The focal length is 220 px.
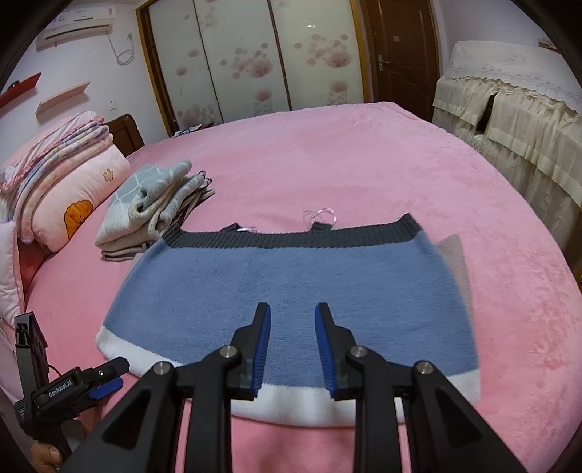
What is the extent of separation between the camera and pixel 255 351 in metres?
0.077

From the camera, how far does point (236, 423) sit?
154 millimetres

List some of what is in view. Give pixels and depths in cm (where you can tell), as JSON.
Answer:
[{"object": "small knit garment", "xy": [291, 291], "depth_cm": 24.1}, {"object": "bed", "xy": [364, 164], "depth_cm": 46.7}, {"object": "covered cabinet", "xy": [517, 120]}, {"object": "pillow", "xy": [62, 186]}]

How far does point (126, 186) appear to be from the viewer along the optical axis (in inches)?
17.51

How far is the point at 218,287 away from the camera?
26.1 centimetres

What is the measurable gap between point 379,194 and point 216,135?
1106mm

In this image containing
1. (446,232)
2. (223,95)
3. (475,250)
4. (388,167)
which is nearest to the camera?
(475,250)

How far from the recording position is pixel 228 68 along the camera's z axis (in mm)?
1532

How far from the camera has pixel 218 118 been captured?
1.939 m

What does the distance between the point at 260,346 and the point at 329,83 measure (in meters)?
2.196

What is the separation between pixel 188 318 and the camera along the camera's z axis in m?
0.234

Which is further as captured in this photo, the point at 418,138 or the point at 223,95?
the point at 223,95

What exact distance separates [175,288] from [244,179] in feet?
1.123

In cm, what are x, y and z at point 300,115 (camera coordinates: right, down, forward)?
(4.2, -73.9, 106.7)

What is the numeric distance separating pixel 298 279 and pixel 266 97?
83.94 inches

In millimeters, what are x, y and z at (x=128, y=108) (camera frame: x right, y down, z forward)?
(-1560, -1345, 1356)

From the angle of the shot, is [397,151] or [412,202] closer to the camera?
[412,202]

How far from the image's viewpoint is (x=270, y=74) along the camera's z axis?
5.184 feet
